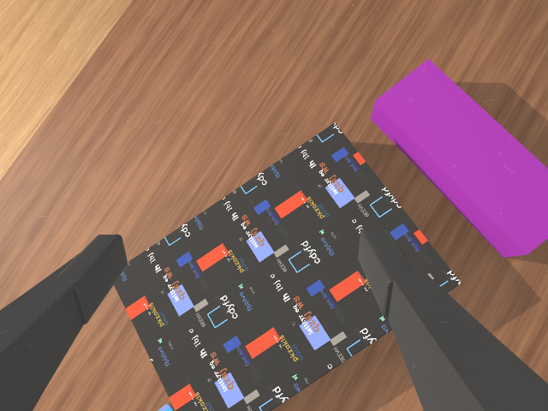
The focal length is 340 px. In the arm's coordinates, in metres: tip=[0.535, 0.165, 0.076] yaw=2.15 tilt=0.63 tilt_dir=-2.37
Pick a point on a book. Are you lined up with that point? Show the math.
Book: at (270, 282)
Where the gripper would land, going straight down: (276, 260)
Error right in the picture ≈ -0.005 m
Error up in the picture ≈ -0.015 m
Picture right, in the arm's axes = (cos(yaw), sin(yaw)) = (cos(2.15), sin(2.15)) = (-0.547, 0.837)
Picture up, in the arm's axes = (-sin(yaw), cos(yaw)) = (-0.837, -0.547)
Move = error right × picture right + error up × picture up = -0.005 × (-0.547, 0.837) + (-0.015) × (-0.837, -0.547) = (0.015, 0.004) m
Goal = tip + move = (0.535, 0.165) + (0.015, 0.004) = (0.550, 0.169) m
Distance to move = √(0.015² + 0.004²) = 0.016 m
Lined up (within 0.02 m)? 0.016 < 0.02, so yes
